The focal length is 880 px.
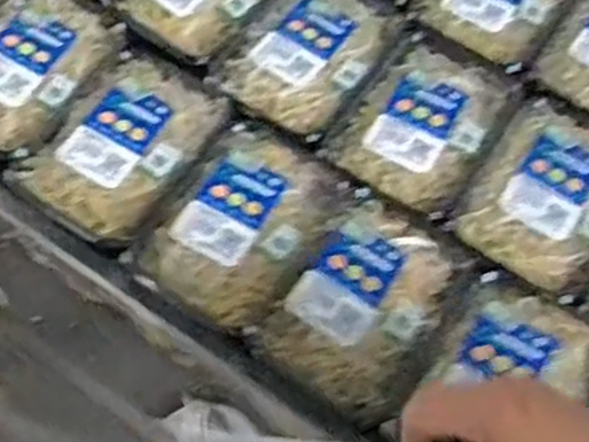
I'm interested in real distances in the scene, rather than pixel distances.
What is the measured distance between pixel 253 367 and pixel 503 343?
197 millimetres

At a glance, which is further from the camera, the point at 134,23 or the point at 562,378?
the point at 134,23

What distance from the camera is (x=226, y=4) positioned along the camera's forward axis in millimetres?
849

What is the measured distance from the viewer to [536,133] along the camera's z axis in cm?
84.1

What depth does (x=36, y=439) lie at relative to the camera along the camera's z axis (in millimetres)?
1495

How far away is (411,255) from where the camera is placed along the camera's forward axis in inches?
29.10

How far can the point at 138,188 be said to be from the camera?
2.368 ft

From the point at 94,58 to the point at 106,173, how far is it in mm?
122

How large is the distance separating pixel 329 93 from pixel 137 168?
19.7cm

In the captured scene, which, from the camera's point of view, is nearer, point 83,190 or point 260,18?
point 83,190

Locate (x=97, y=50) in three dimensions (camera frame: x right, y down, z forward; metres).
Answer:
(-0.180, -0.154, 0.791)

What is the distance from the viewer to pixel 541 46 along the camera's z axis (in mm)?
879

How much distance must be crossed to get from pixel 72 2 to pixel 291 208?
29.3cm

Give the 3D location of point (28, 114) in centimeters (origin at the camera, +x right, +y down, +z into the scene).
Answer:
(-23.0, -9.3, 74.5)

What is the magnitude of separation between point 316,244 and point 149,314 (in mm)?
149

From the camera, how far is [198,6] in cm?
84.0

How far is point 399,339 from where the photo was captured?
2.325 feet

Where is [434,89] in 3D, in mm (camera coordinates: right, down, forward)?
(123, -119, 840)

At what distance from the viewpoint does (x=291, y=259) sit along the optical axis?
28.17 inches

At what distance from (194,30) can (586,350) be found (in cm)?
43.4

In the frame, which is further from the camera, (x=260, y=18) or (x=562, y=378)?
(x=260, y=18)
